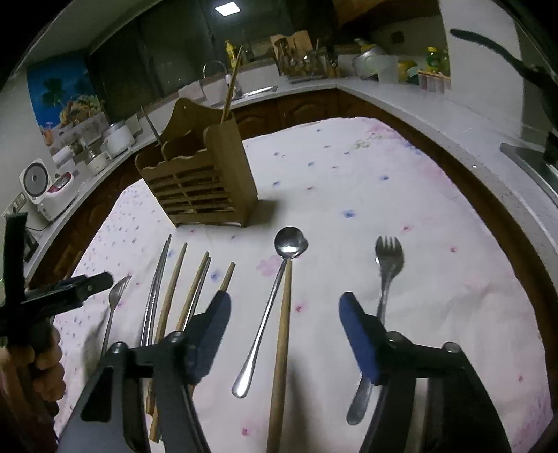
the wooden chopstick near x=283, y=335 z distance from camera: 17 cm.
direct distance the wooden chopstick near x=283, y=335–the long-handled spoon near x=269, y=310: 3 cm.
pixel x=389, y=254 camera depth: 20 cm.
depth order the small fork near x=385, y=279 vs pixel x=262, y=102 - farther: Pixel x=262, y=102.
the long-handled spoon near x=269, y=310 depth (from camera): 19 cm.
